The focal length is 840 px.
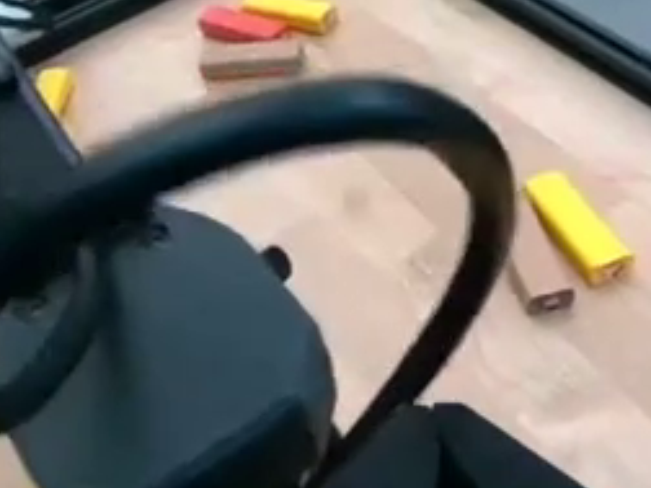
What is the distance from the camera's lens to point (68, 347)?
157 millimetres

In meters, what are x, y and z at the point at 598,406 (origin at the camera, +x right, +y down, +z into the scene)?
(0.128, 0.077, 0.384)

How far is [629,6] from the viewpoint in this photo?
6.545 ft

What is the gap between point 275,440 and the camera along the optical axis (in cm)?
15.1

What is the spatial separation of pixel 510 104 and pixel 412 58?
0.09 meters

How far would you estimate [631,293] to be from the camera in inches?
16.65

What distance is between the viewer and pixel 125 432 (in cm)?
15.1

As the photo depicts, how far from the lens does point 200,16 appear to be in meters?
0.66

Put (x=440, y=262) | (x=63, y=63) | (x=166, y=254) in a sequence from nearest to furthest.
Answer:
(x=166, y=254) → (x=440, y=262) → (x=63, y=63)

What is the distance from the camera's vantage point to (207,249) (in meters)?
0.17

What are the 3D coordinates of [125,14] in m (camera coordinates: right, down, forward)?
(-0.164, -0.188, 0.702)

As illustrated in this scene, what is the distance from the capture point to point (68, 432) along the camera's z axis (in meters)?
0.15

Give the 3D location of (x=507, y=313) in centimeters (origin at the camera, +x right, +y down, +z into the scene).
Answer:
(9.5, 3.7, 43.0)

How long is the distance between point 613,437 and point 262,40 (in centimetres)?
39.5

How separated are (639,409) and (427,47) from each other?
0.32 m

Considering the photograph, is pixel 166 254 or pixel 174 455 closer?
pixel 174 455

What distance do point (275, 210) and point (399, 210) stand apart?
7.7 cm

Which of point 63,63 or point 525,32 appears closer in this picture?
point 525,32

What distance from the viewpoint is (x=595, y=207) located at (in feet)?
1.53

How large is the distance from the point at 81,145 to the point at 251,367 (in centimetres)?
48.3

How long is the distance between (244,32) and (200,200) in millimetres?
165

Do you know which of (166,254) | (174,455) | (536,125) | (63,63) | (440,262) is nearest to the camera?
(174,455)
